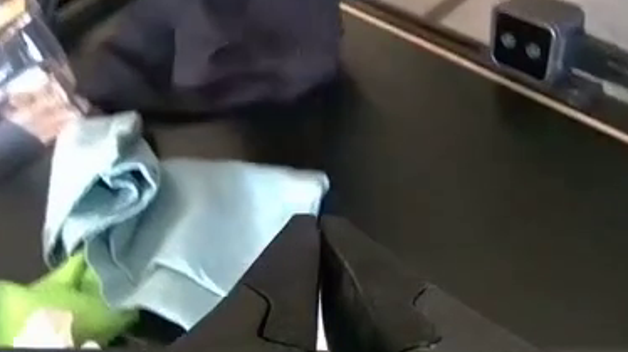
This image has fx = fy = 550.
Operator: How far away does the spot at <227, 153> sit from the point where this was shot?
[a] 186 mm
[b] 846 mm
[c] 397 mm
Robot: [c]
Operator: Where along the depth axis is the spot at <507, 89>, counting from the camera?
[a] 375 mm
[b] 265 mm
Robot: [a]
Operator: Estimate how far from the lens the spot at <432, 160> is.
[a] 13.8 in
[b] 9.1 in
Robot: [a]
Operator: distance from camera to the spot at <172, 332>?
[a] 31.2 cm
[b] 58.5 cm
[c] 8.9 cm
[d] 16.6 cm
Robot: [a]
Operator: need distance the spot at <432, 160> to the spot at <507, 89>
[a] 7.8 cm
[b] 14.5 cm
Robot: [a]
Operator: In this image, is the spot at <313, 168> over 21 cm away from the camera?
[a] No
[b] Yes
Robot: [b]
